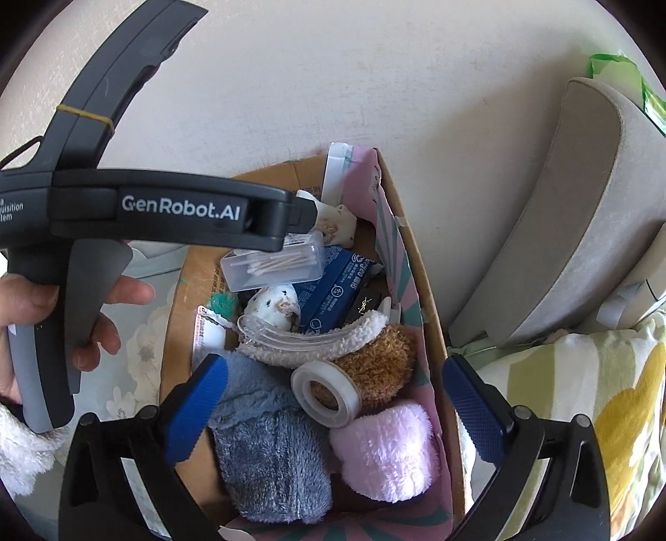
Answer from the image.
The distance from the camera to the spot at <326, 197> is 10.9 inches.
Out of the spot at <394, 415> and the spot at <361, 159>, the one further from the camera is the spot at <361, 159>.
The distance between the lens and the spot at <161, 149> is 8.9 inches.
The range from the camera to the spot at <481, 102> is 7.9 inches.
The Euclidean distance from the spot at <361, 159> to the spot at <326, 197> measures 2.4 inches.
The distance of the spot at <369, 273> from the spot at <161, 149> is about 11.1 inches.
